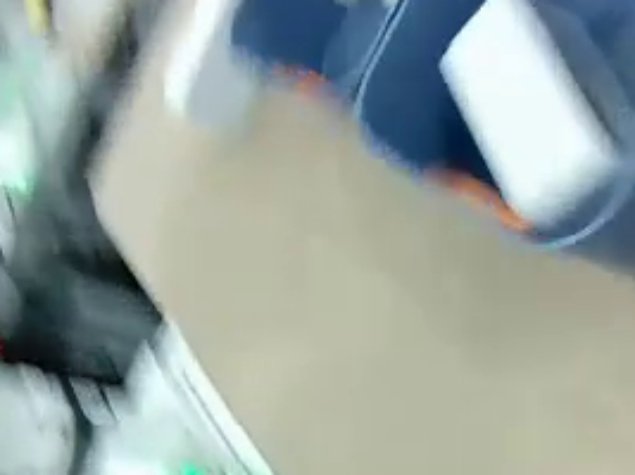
Between the spot at pixel (369, 447) and the spot at pixel (127, 305), how much farther out is the latter? In centimeters, please. Just the number. Answer: 183.6
What is the distance between the camera and the spot at pixel (205, 70)? In centimeters, please. Just the number. Answer: 73.2
farther from camera: the spot at pixel (110, 274) or the spot at pixel (239, 150)? Answer: spot at pixel (110, 274)
What depth does the camera see the spot at pixel (329, 328) at? In centimeters, please. Just the number. Answer: 59.2
What depth would a depth sensor at the camera report for the spot at pixel (32, 466)? In centimeters, please. Just the number. Answer: 87.2
